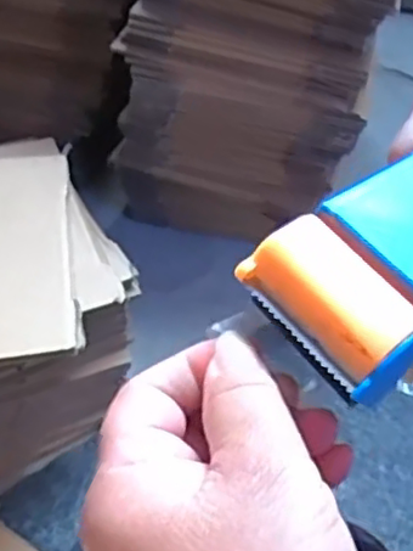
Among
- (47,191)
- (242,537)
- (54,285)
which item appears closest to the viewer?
(242,537)

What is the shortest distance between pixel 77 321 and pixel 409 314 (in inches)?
20.26

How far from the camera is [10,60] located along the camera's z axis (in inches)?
41.32

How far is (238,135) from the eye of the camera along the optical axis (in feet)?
3.112

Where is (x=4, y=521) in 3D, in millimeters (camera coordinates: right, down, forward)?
(-195, 238, 773)

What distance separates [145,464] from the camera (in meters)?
0.217

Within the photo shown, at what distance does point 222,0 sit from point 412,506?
2.029ft

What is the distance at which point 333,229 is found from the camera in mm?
254

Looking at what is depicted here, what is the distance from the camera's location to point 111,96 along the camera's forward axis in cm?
106.3

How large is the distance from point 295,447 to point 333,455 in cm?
4.4

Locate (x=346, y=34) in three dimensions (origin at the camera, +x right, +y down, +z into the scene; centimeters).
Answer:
(16.9, -29.0, 84.4)

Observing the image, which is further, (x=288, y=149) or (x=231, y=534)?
(x=288, y=149)

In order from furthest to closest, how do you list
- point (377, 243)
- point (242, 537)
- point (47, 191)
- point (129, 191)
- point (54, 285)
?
point (129, 191)
point (47, 191)
point (54, 285)
point (377, 243)
point (242, 537)

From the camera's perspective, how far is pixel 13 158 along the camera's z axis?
34.33 inches

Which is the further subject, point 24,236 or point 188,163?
point 188,163

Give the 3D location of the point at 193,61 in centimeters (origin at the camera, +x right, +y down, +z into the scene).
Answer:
(-1.6, -26.3, 88.1)

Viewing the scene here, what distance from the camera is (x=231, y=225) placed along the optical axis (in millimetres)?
1046

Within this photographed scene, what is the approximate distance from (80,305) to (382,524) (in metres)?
0.378

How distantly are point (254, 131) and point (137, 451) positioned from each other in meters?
0.752

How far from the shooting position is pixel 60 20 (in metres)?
0.995

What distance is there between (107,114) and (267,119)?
0.280m

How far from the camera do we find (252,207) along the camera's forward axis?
0.991m
